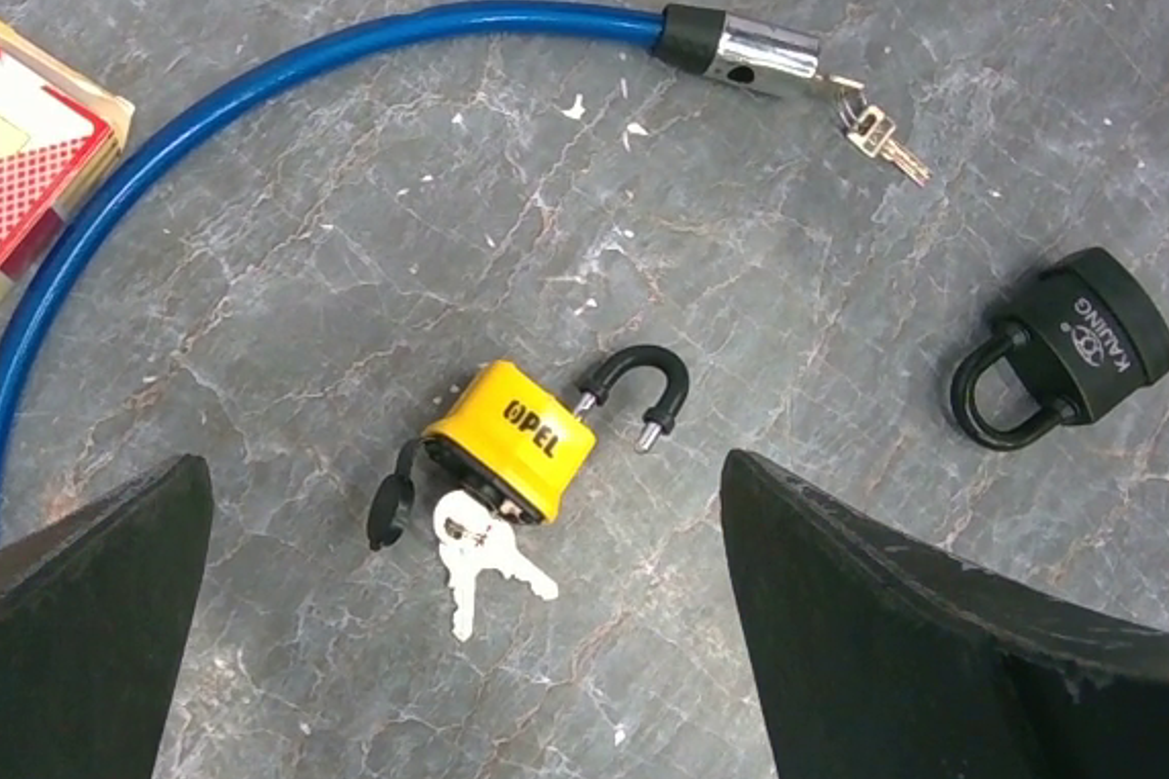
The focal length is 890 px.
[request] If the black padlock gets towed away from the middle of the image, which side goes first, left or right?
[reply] Right
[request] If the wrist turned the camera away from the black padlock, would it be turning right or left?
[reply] Left
